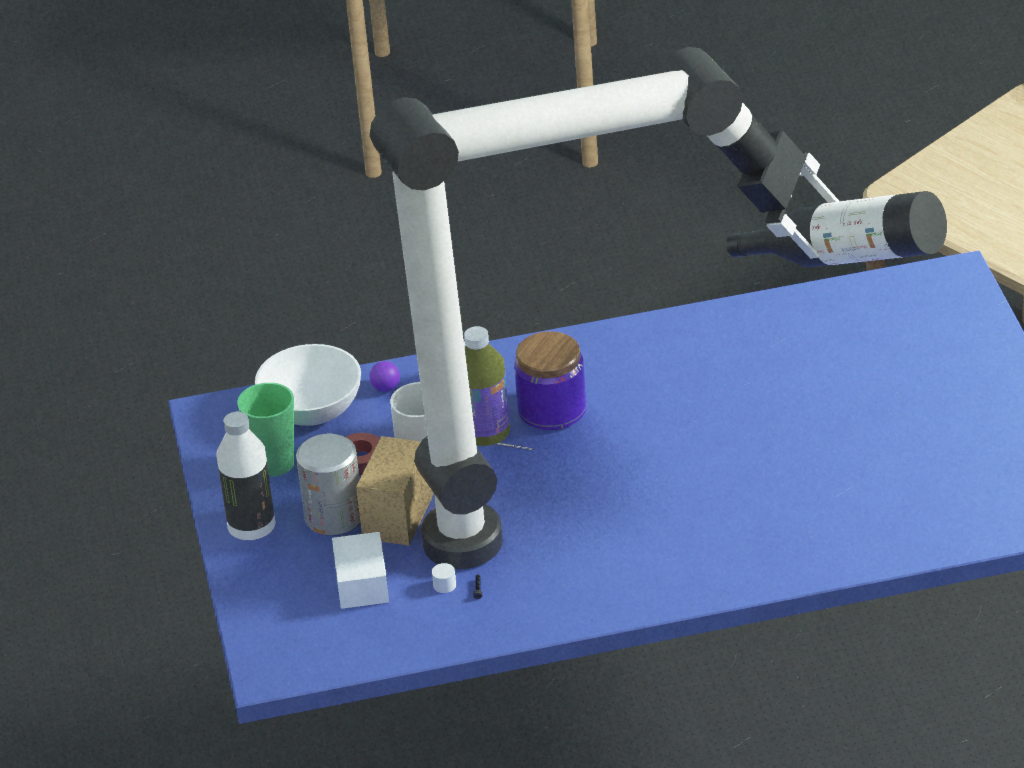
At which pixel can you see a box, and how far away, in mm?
(360,570), 4346 mm

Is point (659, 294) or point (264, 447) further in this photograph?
point (659, 294)

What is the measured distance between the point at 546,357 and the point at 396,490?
0.969ft

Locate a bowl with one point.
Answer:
[314,380]

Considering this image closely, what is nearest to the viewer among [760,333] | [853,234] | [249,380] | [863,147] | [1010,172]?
[853,234]

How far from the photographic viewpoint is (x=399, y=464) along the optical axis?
443.1 centimetres

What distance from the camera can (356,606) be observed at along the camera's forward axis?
4.36m

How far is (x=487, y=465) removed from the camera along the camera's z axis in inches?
170.38

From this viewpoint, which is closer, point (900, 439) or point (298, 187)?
point (900, 439)

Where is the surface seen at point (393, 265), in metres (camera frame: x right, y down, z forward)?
(-0.201, -0.201, 6.086)

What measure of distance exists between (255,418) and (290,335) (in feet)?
4.81

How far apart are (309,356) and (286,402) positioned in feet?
0.51

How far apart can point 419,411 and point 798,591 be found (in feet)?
1.86

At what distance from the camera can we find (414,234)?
4.10 m

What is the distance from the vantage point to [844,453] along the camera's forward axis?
452.5 centimetres

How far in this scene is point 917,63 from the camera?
645.3cm

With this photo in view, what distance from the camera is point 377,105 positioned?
6.46 meters

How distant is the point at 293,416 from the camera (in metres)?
4.53

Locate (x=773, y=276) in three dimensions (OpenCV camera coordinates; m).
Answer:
(0.436, -0.179, 5.991)
